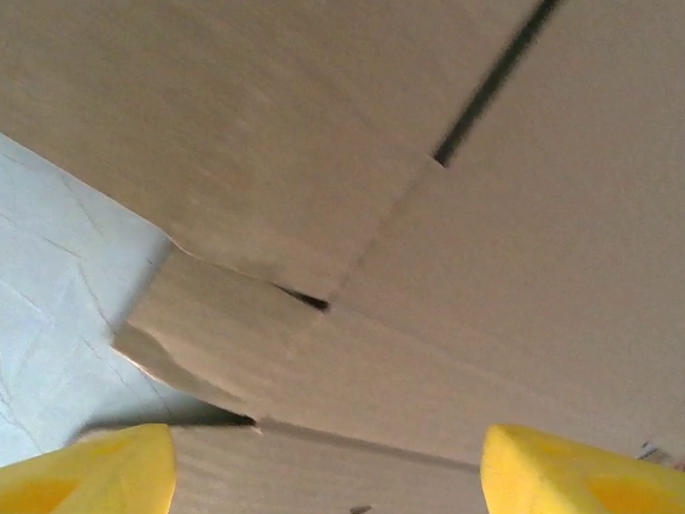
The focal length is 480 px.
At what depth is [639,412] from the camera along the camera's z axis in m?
0.322

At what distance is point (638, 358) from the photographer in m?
0.283

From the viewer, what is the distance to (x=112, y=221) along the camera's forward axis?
0.384 ft

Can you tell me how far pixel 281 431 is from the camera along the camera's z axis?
17.9 centimetres

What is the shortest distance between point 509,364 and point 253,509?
0.133 meters

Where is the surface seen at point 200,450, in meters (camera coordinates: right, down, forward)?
(-0.051, 0.069, 0.166)

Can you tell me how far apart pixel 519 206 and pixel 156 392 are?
0.143 meters

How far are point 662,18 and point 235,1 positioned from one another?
0.147m

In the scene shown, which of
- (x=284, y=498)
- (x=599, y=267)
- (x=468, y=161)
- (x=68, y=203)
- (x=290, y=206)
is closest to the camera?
(x=68, y=203)

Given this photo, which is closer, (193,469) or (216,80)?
(216,80)

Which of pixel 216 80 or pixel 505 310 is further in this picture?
pixel 505 310

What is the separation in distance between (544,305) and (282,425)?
4.99 inches

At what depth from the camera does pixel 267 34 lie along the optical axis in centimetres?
11.4

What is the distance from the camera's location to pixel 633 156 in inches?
7.64

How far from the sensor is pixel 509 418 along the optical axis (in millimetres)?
249

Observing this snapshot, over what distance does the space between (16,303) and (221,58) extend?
0.080 m

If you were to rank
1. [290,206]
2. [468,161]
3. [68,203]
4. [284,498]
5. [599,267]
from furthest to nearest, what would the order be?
[599,267]
[284,498]
[468,161]
[290,206]
[68,203]

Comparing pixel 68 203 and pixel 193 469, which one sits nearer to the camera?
pixel 68 203

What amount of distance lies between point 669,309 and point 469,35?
0.721 feet

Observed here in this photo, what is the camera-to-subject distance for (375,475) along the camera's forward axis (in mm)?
222

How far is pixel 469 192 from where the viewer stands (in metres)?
0.165

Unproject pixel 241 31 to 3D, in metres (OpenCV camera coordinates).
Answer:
(-0.024, -0.053, 0.111)

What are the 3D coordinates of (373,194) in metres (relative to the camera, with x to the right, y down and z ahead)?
(0.009, -0.019, 0.148)
